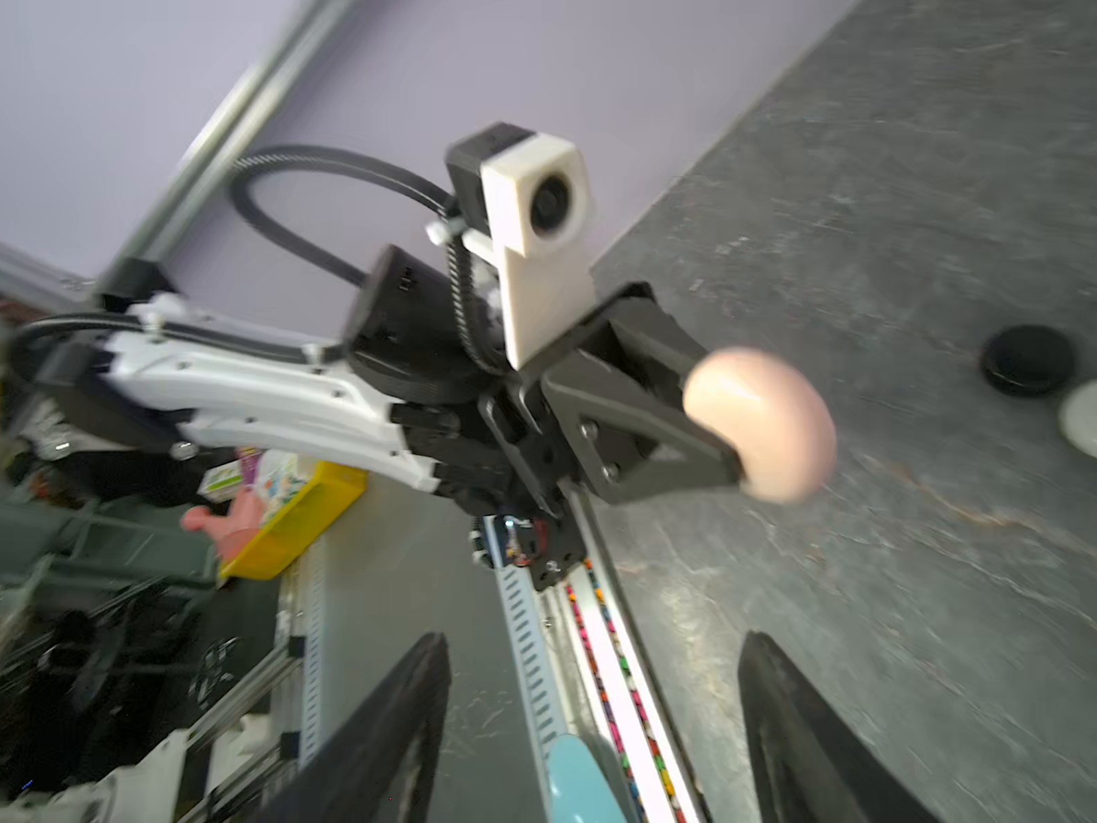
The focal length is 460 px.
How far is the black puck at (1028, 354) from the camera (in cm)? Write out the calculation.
Real size ≈ 5.0 cm
Edges: (1028, 324), (1028, 398)
Size in pixels = 398 - 324 = 74 px
Depth = focal length · real size / size in pixels = 460 · 5.0 / 74 = 31.1 cm
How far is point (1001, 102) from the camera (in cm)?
40.9
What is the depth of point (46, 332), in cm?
28.4
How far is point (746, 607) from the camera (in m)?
0.37
